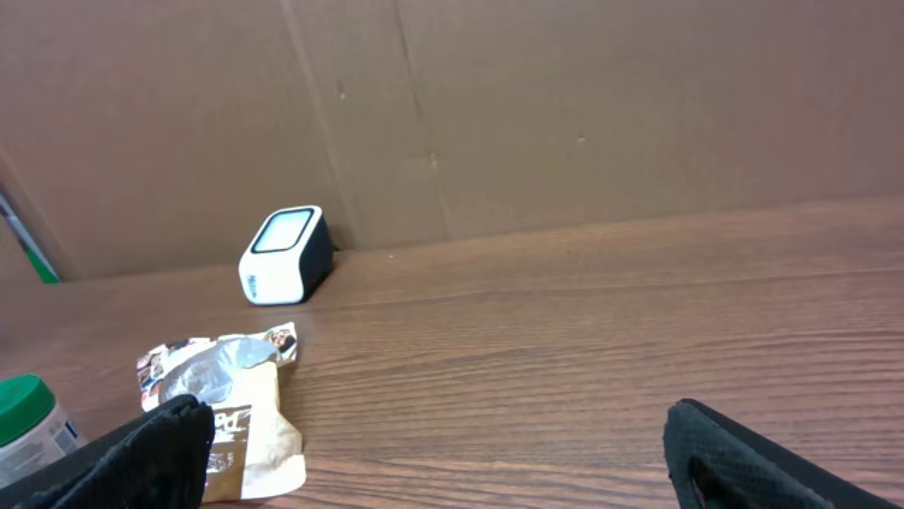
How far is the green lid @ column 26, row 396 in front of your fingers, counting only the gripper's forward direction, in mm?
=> Looks like 194mm.
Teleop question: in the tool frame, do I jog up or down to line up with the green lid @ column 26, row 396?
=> In the gripper's own frame, pointing straight at the green lid @ column 26, row 396 requires the gripper to move down.
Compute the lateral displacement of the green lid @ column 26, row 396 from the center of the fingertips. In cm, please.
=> 32.2cm to the left to line up with the green lid @ column 26, row 396.
